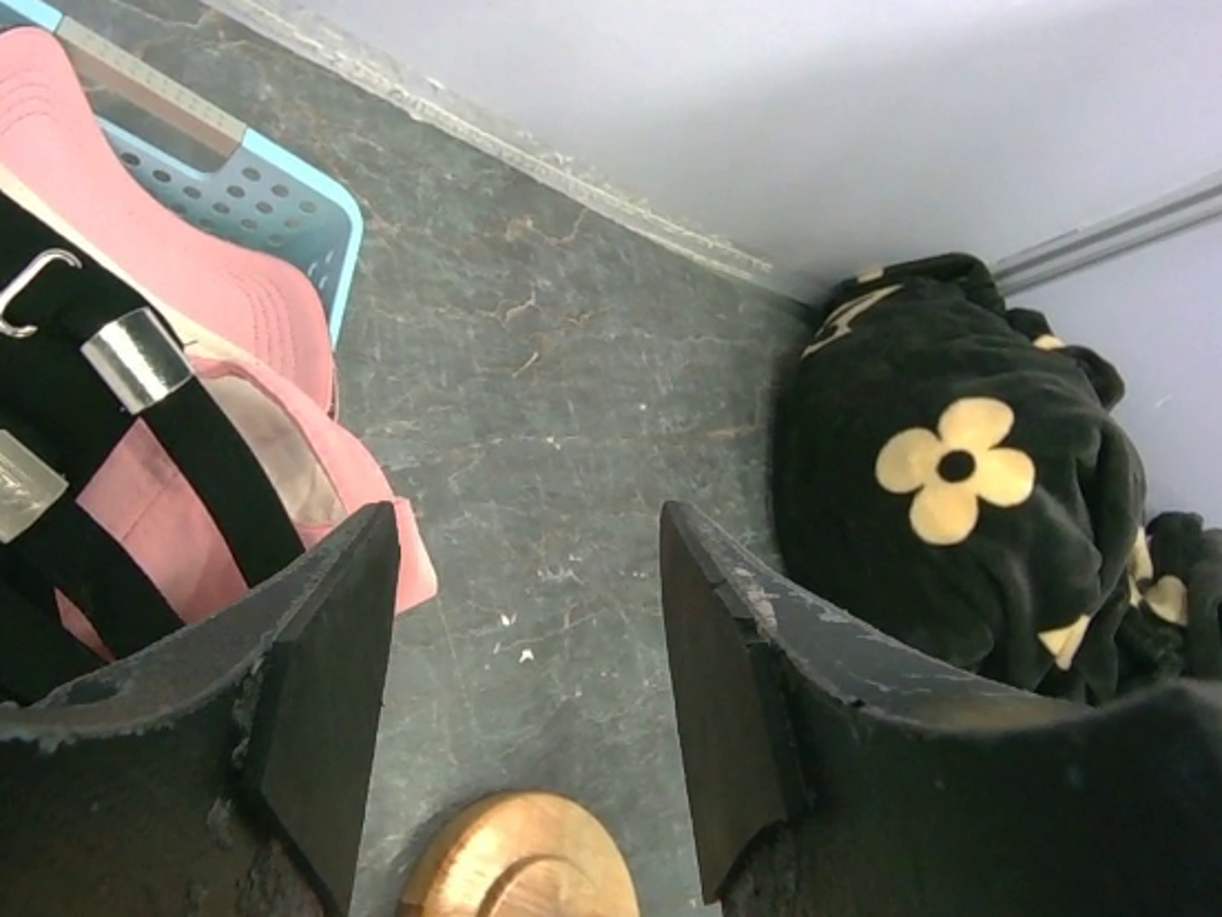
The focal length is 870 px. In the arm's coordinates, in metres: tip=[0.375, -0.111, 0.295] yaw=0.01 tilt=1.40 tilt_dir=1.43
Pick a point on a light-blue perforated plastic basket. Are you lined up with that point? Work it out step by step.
Light-blue perforated plastic basket: pixel (266, 200)
Where the gripper would land if it went straight down: (53, 704)
Error right in the image ~ 0.026 m
Error up in the image ~ 0.223 m
Image right, in the arm's axes = (cos(yaw), sin(yaw)) = (cos(0.01), sin(0.01)) = (1.000, 0.010)
Image up, in the arm's axes = (-sin(yaw), cos(yaw)) = (-0.010, 1.000)
Move = error right * image right + error up * image up = 0.026 * (1.000, 0.010) + 0.223 * (-0.010, 1.000) = (0.024, 0.223) m
Goal = tip + move = (0.375, -0.111) + (0.024, 0.223) = (0.399, 0.112) m
Distance to move = sqrt(0.024**2 + 0.223**2) = 0.224 m
Lined up (within 0.02 m)? 0.224 >= 0.02, so no
